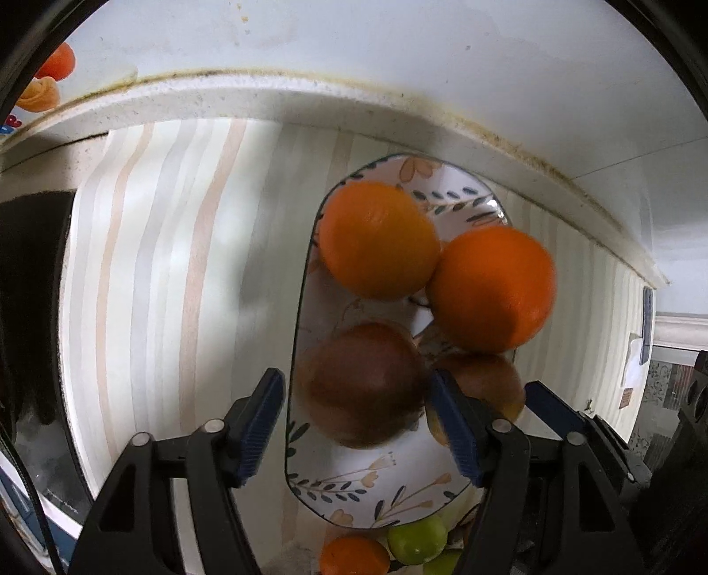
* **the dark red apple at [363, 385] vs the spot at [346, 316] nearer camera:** The dark red apple at [363, 385]
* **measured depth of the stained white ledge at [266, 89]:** 12.7cm
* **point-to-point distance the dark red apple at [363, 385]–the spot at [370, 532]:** 19.7cm
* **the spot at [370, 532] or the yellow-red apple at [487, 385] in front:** The yellow-red apple at [487, 385]
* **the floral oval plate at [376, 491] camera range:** 17.4cm
